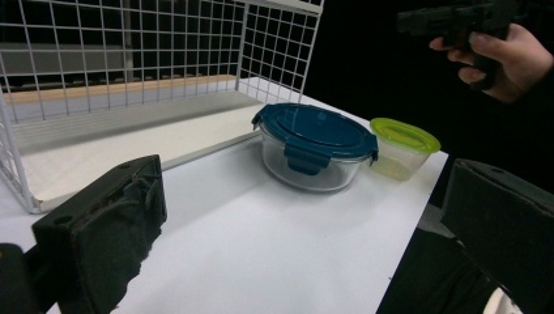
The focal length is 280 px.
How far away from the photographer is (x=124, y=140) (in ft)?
1.107

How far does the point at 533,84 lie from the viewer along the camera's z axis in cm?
33.3

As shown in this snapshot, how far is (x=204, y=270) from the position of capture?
0.224 m

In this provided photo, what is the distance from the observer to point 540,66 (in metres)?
0.324

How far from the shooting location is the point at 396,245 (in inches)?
11.60

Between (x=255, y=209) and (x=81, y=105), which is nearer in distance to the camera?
(x=255, y=209)

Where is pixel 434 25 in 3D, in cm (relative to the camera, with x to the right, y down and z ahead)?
(19.3, -16.2, 34.5)

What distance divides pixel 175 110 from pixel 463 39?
16.17 inches

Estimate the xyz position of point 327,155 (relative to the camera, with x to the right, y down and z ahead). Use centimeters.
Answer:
(5.3, -0.2, 30.3)

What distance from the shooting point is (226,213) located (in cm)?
28.5

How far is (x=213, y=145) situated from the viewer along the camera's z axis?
1.227 ft

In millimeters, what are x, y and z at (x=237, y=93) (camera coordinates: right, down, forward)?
(-81, -129, 574)

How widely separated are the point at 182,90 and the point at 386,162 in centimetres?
39.8

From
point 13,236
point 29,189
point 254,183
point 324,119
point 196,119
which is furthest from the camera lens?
point 196,119

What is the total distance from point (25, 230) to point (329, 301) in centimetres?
24.5

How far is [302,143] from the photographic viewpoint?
1.011ft

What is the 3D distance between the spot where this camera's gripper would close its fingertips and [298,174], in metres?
0.228

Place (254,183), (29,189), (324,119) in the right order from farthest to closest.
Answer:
(324,119), (254,183), (29,189)

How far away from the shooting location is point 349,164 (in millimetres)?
322

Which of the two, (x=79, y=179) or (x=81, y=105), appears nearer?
(x=79, y=179)

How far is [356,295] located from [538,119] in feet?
1.022

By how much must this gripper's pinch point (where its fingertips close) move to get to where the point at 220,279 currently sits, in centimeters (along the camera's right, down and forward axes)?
(-5.4, 8.7, 10.5)

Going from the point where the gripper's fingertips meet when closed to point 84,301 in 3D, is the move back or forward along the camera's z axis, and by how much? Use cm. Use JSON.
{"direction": "back", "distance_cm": 5.6}

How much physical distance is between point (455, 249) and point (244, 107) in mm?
387

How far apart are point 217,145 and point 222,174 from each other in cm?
5.4

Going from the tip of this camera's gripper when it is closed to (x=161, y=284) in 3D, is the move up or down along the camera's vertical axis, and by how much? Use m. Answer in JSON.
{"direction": "down", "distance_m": 0.085}

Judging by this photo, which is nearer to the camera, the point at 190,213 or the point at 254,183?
the point at 190,213
